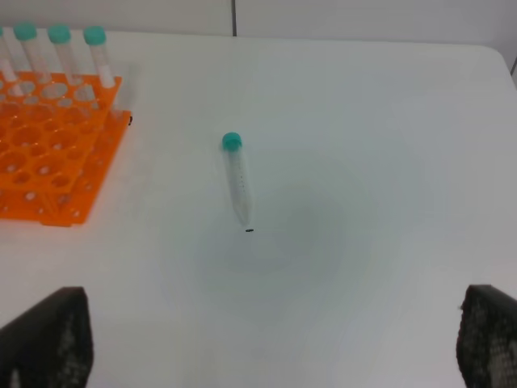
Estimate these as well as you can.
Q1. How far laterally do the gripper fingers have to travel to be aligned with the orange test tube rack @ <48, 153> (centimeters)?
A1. left 19.0

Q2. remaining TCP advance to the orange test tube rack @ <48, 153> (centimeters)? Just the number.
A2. 35.0

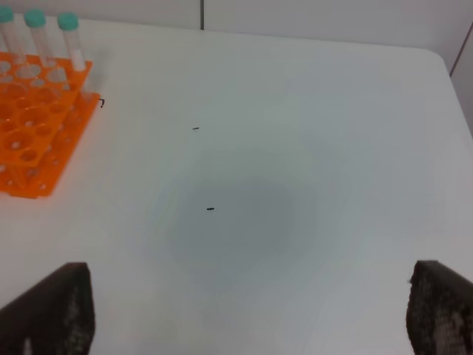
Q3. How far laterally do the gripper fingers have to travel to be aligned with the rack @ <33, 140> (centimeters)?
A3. left 19.5

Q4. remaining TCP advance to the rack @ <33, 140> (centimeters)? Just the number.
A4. 33.6

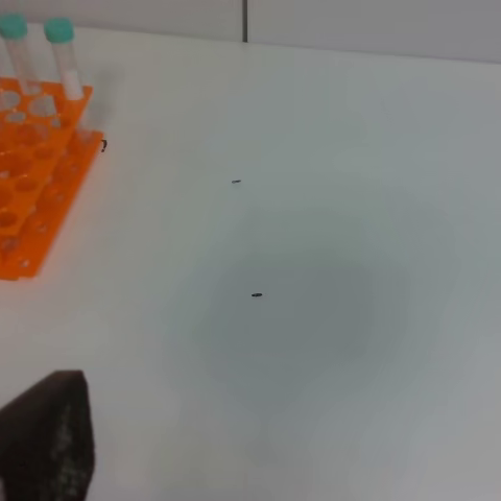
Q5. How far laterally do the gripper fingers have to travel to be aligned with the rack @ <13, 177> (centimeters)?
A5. left 19.6

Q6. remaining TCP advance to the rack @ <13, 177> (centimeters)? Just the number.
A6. 35.3

